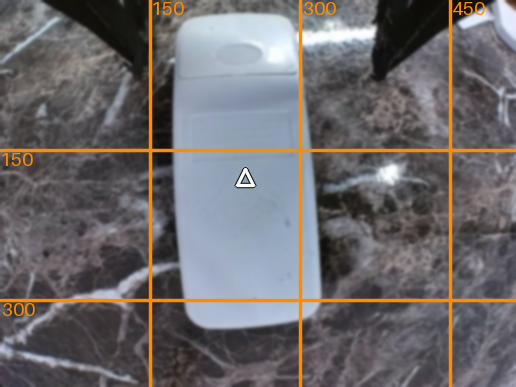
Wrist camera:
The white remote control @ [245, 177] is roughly 53 millimetres across.
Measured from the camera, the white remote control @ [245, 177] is 100 millimetres away.
